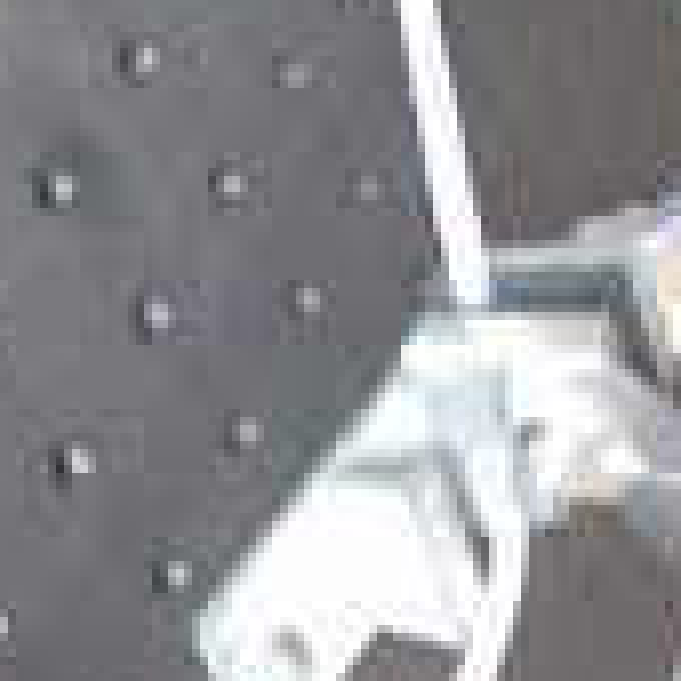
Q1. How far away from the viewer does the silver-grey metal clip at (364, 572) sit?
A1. The silver-grey metal clip at (364, 572) sits about 6.6 inches away.

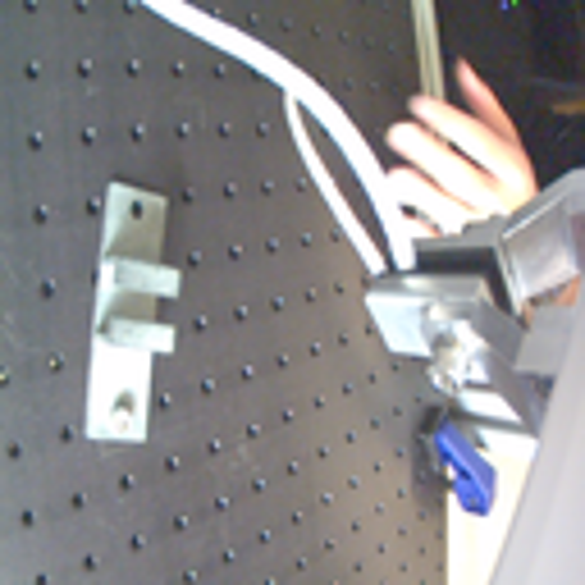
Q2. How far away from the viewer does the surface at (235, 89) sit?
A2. The surface at (235, 89) sits about 10.0 inches away.

